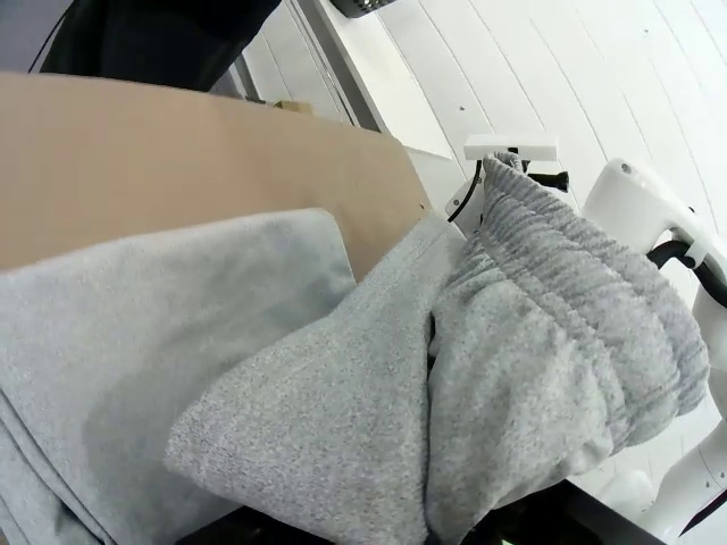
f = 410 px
**What's the distance from my viewpoint to the surface at (395,112)? Reply in plain English.**
Roughly 807mm.

**Work out whether the surface at (348,259) or the surface at (81,253) is the more distant one. Reply in plain English.**
The surface at (348,259) is further.

**How much larger is the depth of the surface at (267,170) than that of the surface at (227,317)? Reply in plain English.**
I'd say 90mm.

**what is distance of the surface at (195,260) to the camera
Reply in plain English.**
Depth: 234mm.

**How far is the surface at (44,114) from me, looking through this camera? Reply in plain English.**
Somewhere near 164mm.

